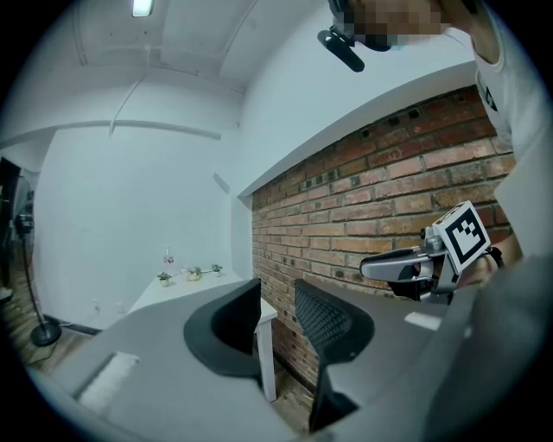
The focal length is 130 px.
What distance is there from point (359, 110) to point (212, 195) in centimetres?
127.5

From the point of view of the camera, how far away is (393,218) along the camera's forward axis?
326 millimetres

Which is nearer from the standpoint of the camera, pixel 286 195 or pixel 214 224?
pixel 286 195

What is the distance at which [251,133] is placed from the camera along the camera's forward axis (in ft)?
3.20

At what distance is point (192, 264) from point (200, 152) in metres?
1.11

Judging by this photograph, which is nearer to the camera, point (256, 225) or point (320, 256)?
point (320, 256)

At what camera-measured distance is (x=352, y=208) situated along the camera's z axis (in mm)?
446

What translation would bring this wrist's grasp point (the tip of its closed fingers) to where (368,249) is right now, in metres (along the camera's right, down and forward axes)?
(0.300, 0.052, 0.278)

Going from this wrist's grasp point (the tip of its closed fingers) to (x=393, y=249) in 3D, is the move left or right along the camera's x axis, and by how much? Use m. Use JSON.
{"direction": "right", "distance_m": 0.348}

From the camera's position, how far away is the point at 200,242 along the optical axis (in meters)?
1.08

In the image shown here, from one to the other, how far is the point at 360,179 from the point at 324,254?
0.34 meters

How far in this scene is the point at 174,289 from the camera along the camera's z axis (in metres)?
0.56

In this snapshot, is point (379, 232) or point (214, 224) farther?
point (214, 224)

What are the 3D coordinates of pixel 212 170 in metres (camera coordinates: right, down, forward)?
(-0.674, -0.493, 1.203)

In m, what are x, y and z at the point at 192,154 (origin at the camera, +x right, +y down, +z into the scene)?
(-0.871, -0.641, 1.088)

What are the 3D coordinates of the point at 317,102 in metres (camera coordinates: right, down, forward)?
(0.153, -0.462, 0.400)

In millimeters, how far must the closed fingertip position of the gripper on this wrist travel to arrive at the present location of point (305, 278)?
584

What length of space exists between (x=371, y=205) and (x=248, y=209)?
1051mm

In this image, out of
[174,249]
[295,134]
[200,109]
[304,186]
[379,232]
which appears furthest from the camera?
[200,109]

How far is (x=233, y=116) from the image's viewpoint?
4.339 ft

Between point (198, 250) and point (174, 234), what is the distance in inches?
10.08

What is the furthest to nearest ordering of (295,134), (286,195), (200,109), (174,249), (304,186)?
(200,109), (174,249), (286,195), (304,186), (295,134)

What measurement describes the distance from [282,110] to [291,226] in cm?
66.9

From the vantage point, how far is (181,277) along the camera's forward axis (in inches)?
29.01

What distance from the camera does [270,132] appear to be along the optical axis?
70.0 cm

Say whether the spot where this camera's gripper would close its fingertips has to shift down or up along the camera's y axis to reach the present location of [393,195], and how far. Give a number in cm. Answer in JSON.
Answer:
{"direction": "up", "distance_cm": 12.6}

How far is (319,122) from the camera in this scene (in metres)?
0.40
